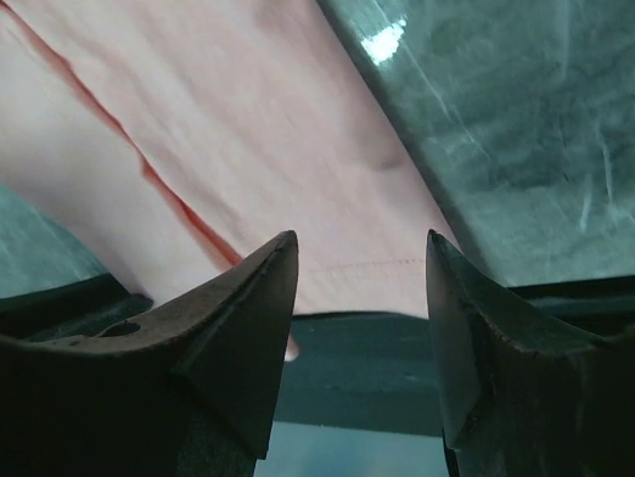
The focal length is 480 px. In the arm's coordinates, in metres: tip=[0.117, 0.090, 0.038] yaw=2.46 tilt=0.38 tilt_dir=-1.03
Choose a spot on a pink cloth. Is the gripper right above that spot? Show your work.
Pink cloth: pixel (176, 106)
Going straight down, the gripper lands at: (391, 185)
Gap right in the image ≈ -0.088 m
Gap up in the image ≈ 0.013 m
Image right, in the arm's axes = (cos(yaw), sin(yaw)) = (cos(2.46), sin(2.46)) = (-0.777, 0.630)
Image up, in the arm's axes = (-sin(yaw), cos(yaw)) = (-0.630, -0.777)
Move = gap right · image right + gap up · image up = -0.088 · (-0.777, 0.630) + 0.013 · (-0.630, -0.777) = (0.060, -0.066) m
Target = tip + move = (0.117, 0.090) + (0.060, -0.066) = (0.177, 0.024) m
Distance to move = √(0.060² + (-0.066)²) = 0.089 m
Lined up (within 0.02 m)? 0.089 ≥ 0.02, so no
